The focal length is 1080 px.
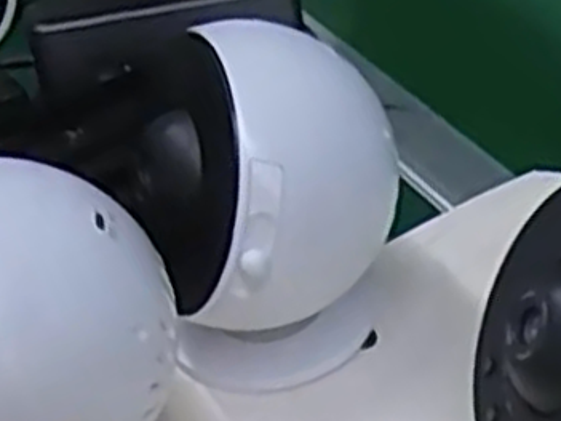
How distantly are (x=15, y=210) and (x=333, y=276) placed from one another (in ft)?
0.359

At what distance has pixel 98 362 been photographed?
12.30 inches

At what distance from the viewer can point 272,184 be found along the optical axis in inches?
13.37

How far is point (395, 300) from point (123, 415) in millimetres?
140

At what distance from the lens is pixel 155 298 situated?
1.068 feet

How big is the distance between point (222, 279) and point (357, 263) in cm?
5.3

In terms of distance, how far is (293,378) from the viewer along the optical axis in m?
0.404

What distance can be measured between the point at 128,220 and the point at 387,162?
0.094 metres

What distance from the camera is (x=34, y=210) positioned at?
322 mm

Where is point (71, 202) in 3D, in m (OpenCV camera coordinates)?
(-0.061, -0.002, 0.323)

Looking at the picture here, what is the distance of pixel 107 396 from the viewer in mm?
316

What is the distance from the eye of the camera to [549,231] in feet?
1.052

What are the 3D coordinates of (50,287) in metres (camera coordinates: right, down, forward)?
(-0.065, 0.022, 0.314)

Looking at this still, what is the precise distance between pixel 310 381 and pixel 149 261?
0.337 ft

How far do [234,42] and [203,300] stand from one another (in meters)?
0.087

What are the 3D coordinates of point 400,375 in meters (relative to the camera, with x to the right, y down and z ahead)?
(0.046, 0.062, 0.404)

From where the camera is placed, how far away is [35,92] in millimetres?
524

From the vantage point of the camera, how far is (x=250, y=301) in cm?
35.9
